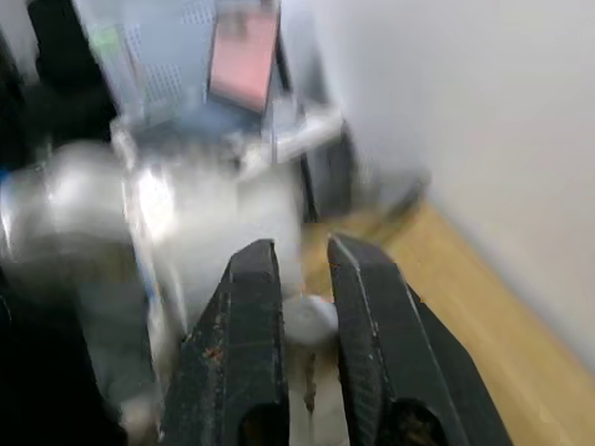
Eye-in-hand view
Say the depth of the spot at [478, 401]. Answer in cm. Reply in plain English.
About 6.4 centimetres from the camera.
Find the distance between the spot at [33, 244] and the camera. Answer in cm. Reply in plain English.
23.1 centimetres.
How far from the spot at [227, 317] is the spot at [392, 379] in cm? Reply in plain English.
I get 2.4 centimetres.
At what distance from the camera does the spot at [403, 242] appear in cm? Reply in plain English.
Depth: 54.1 centimetres.
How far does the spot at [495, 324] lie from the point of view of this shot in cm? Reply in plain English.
42.8 centimetres, roughly.
